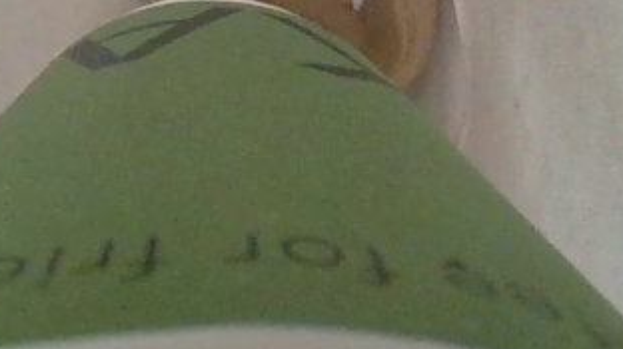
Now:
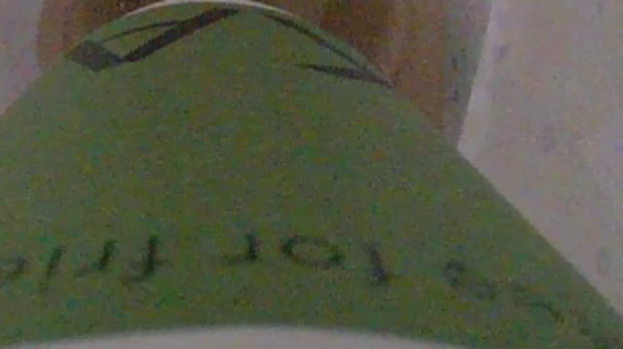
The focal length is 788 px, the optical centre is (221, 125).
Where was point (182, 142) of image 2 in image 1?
moved
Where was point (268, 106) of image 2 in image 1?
moved
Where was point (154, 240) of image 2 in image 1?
on the gripper
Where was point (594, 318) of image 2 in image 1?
on the gripper
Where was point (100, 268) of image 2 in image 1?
on the gripper
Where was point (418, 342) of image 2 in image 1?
on the gripper
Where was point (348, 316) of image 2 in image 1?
on the gripper
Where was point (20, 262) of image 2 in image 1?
on the gripper
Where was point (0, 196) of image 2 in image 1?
on the gripper
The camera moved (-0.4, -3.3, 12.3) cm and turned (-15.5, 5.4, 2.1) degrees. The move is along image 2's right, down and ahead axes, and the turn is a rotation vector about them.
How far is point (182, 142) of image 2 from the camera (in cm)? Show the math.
Same point in image 1: it moved, so can't triangulate
Estimated depth ~ 7.6 cm
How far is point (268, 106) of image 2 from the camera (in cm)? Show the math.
Same point in image 1: it moved, so can't triangulate
Estimated depth ~ 8.5 cm
